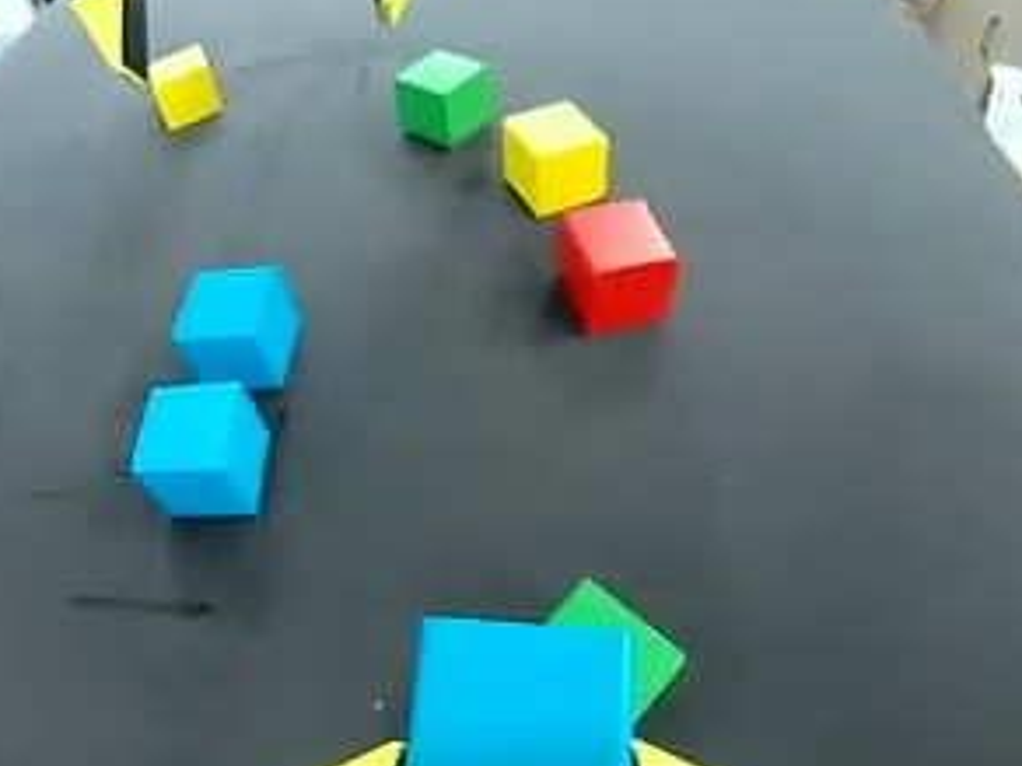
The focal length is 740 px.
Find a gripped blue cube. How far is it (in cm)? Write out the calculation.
Position in the image: (523, 704)
Edges: (410, 723), (630, 742)
Size in the image = sqrt((630 - 410)^2 + (742 - 723)^2) = 221 px
Actual size: about 3.0 cm
Distance from the camera = focal length * actual size / size in the image = 740 * 3.0 / 221 = 10.0 cm
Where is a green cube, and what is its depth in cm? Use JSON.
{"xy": [446, 92], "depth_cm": 27.2}
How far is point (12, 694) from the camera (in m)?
0.19
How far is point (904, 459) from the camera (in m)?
0.22
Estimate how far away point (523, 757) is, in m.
0.09
